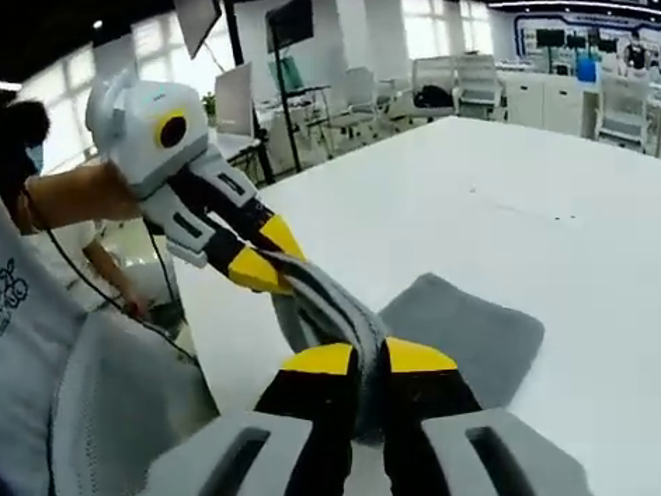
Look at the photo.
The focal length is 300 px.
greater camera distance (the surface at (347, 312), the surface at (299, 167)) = the surface at (299, 167)
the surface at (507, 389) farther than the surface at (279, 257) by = 3.6 cm
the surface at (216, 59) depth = 371.1 cm
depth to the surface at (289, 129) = 199.6 cm
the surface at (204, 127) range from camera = 19.2 cm
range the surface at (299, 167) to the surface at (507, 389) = 213.8 cm
